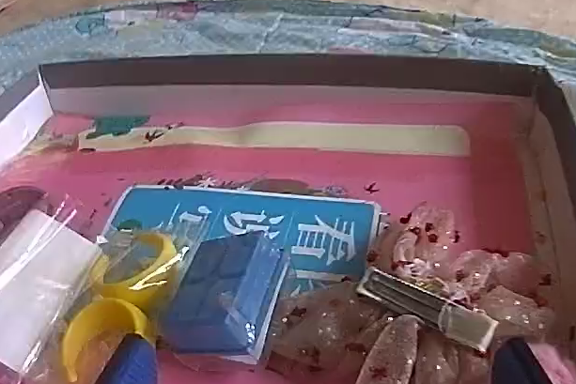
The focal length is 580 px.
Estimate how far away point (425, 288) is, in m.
0.18
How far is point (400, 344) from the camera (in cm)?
16.2
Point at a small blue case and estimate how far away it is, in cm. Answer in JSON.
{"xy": [232, 281], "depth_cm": 18.2}
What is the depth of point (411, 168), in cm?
27.3
